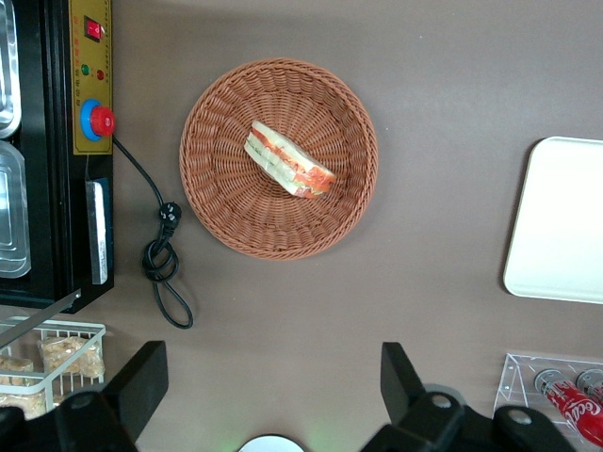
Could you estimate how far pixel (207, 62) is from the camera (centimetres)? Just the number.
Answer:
56.1
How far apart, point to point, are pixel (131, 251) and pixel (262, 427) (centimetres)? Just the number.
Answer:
41.4
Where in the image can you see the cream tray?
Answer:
(564, 220)
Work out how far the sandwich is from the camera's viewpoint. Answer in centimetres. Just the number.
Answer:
48.1
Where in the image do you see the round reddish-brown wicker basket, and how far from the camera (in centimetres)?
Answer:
(227, 198), 59.3 cm
